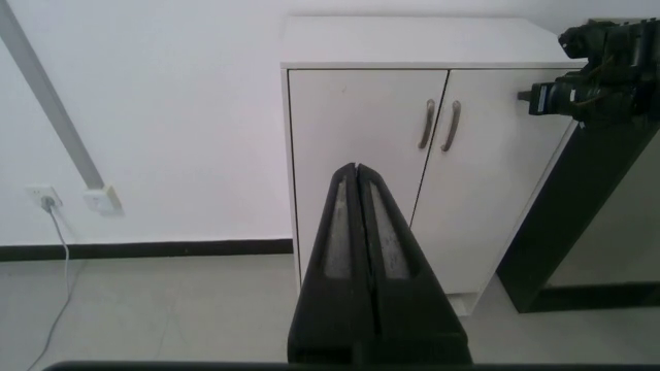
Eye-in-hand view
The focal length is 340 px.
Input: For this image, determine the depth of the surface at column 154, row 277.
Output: 43.9 inches.
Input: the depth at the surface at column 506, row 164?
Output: 26.0 inches.
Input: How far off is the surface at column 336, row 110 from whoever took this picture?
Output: 21.8 inches.
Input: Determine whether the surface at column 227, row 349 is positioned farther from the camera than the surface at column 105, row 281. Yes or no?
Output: No.
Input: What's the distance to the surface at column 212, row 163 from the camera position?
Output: 37.3 inches.
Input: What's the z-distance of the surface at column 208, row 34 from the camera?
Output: 29.1 inches.
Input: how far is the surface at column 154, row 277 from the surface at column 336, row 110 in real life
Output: 36.0 inches.
